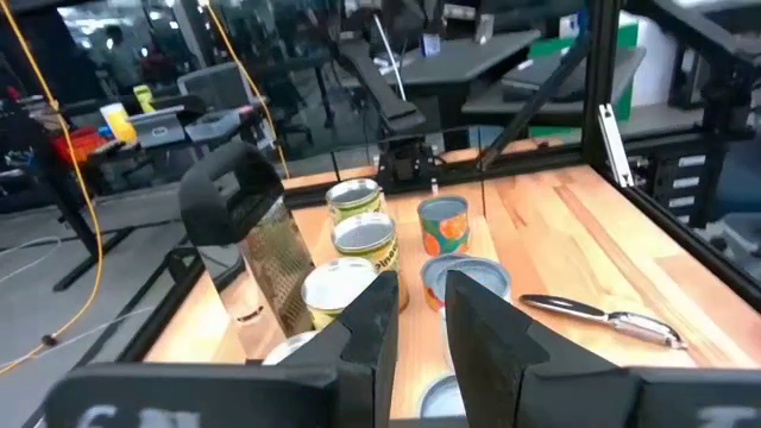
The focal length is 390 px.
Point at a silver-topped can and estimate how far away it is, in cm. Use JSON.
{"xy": [363, 235], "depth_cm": 39.0}
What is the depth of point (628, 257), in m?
0.50
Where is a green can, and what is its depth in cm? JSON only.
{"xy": [354, 197], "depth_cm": 47.3}
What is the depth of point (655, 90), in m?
3.25
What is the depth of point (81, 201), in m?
2.52
